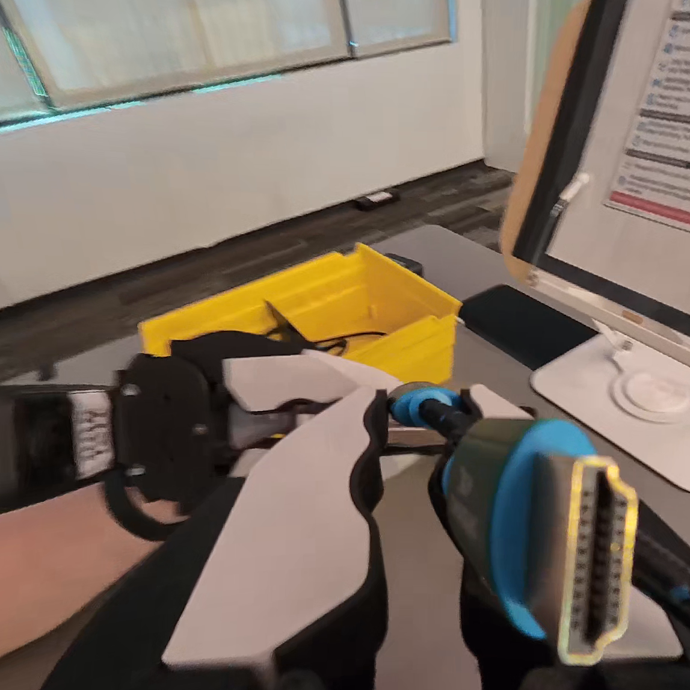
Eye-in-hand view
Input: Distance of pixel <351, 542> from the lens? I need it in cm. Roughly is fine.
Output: 8 cm
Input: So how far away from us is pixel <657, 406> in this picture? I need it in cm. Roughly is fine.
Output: 44 cm
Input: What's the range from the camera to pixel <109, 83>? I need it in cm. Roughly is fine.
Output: 266 cm
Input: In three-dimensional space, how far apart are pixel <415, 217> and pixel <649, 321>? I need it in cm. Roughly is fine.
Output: 280 cm
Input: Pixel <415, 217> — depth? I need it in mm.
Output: 3041 mm
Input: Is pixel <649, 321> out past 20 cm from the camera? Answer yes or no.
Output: Yes
